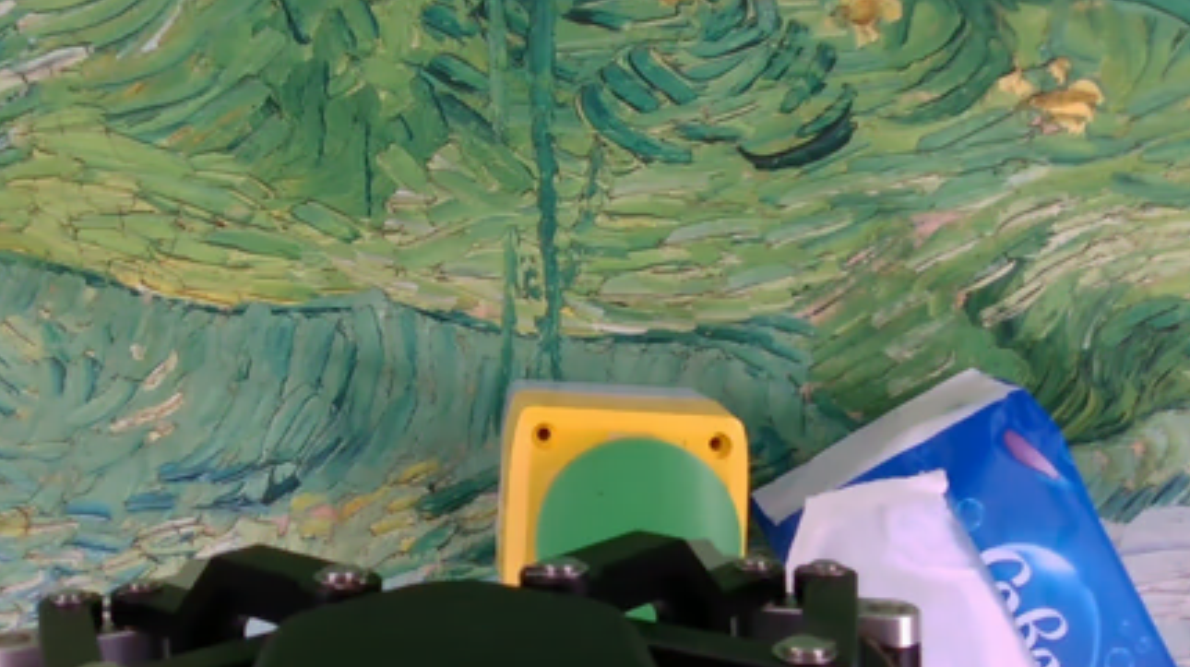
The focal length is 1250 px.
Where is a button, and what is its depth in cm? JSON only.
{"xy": [624, 482], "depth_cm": 36.1}
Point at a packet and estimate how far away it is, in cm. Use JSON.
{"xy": [961, 549], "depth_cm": 39.0}
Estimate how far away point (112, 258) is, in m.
0.44
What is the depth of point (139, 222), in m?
0.44
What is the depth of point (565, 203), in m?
0.44
